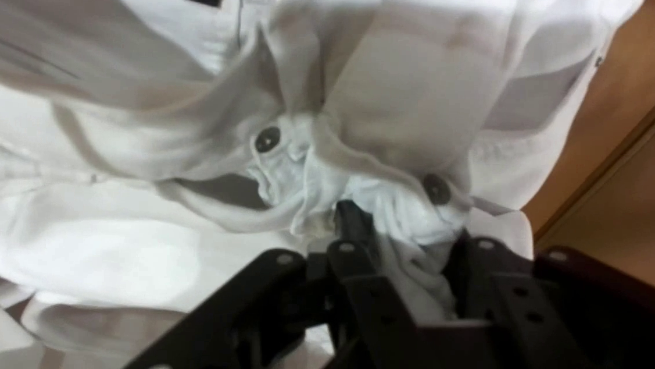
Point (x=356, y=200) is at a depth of 15 centimetres.
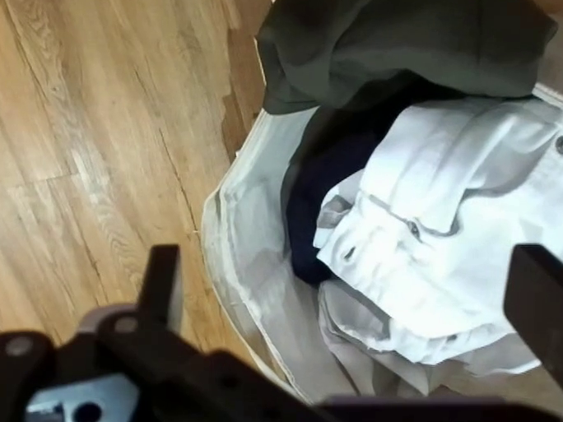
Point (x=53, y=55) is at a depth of 109 centimetres.
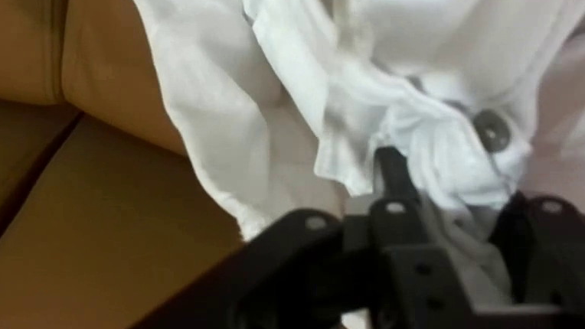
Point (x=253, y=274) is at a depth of 10 centimetres.
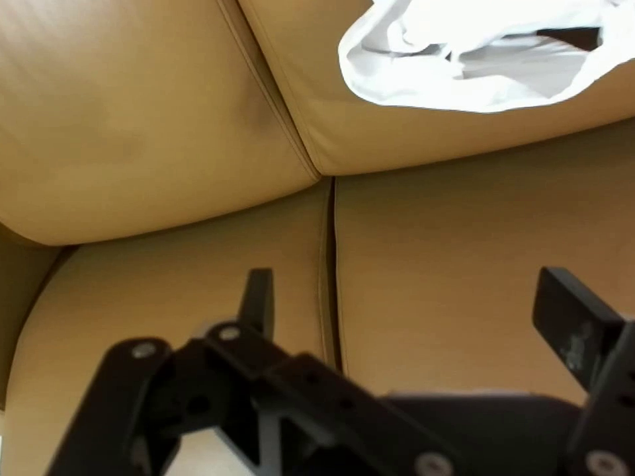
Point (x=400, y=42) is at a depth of 48 centimetres.
